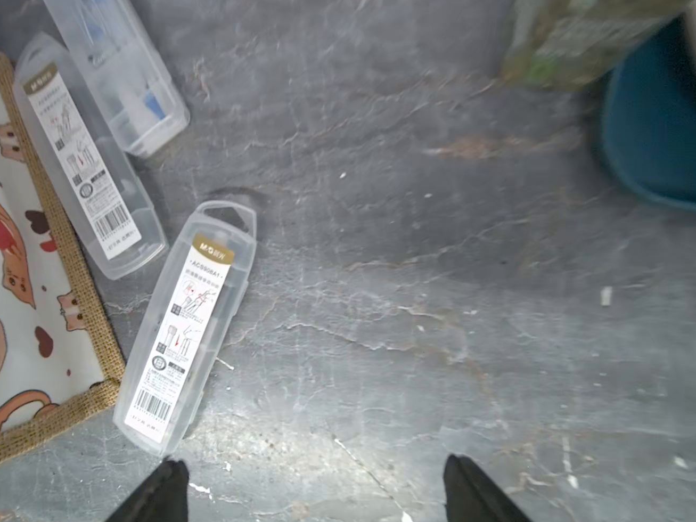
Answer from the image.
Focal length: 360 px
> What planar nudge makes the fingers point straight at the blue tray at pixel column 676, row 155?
right: 6.5 inches, up: 2.3 inches
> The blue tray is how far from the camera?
~6.5 inches
